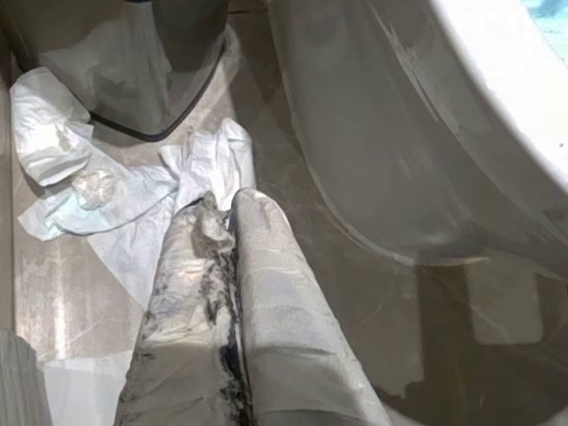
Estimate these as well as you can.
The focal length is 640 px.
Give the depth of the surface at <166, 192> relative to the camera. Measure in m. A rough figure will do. around 0.71 meters
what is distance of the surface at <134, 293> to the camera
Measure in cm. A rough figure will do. around 67 centimeters
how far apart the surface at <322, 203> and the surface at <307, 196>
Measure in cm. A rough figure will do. around 2 centimeters
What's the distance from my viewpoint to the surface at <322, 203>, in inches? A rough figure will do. around 29 inches
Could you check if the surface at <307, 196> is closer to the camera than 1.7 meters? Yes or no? yes
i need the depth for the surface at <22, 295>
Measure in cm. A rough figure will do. around 65 centimeters
